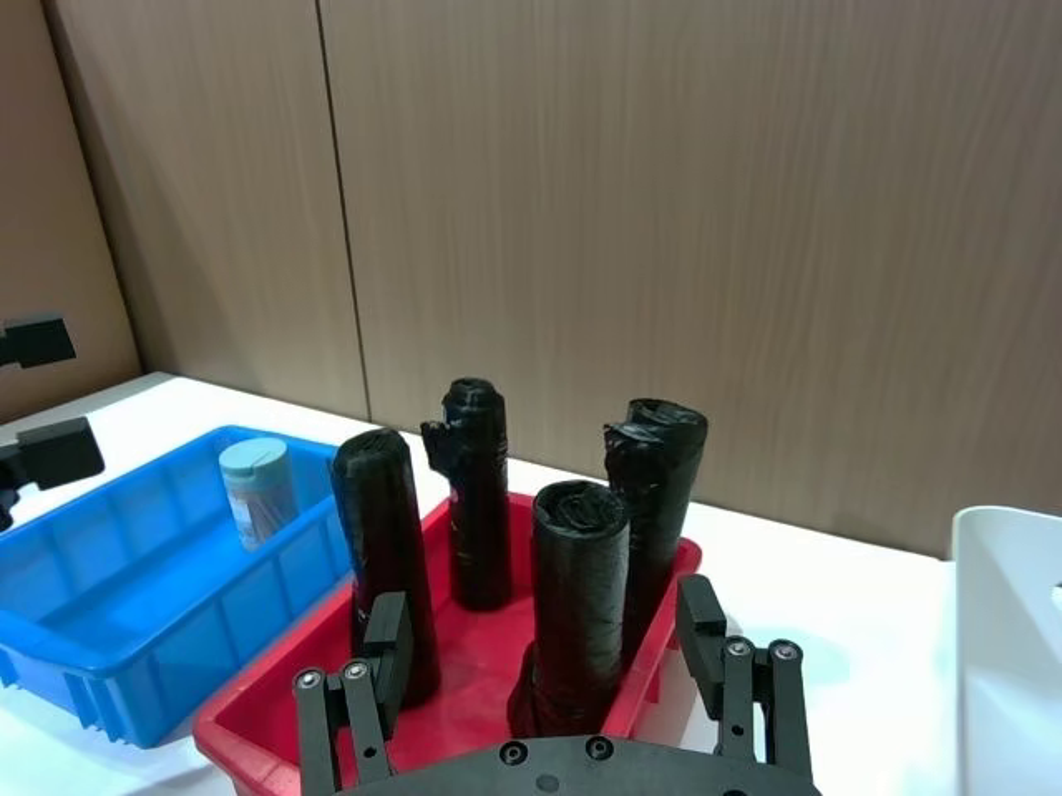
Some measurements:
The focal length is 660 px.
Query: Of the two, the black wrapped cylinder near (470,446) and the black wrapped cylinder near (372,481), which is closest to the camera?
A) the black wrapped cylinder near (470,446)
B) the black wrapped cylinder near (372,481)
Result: B
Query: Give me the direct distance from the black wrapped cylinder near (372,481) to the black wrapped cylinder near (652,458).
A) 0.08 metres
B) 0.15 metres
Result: B
